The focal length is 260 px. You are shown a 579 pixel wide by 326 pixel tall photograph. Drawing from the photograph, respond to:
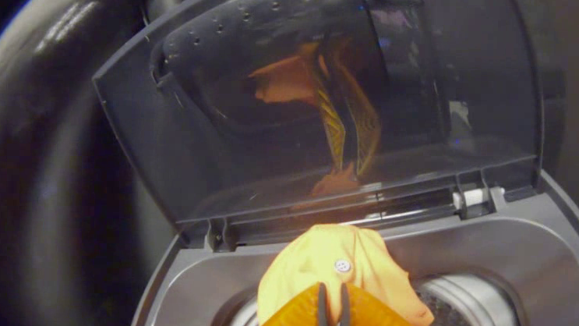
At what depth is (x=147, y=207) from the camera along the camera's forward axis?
0.384m

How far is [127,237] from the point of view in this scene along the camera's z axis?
344 mm

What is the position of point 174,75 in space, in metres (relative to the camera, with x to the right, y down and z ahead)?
(-0.148, -0.127, 0.282)

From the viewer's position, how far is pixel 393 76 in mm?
239

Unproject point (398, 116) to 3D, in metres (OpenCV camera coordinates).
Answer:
(0.114, -0.059, 0.251)

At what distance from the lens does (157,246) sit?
0.375 m

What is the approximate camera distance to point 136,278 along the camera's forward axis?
0.329 m

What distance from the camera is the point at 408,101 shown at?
0.799 ft

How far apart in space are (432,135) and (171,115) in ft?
1.027

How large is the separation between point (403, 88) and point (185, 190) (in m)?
0.310

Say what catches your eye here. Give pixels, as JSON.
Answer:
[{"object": "orange garment", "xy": [331, 263]}, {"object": "washing machine", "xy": [557, 267]}, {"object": "lid", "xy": [331, 89]}]

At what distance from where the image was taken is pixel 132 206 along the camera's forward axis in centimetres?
36.2

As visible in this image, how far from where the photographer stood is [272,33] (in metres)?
0.244
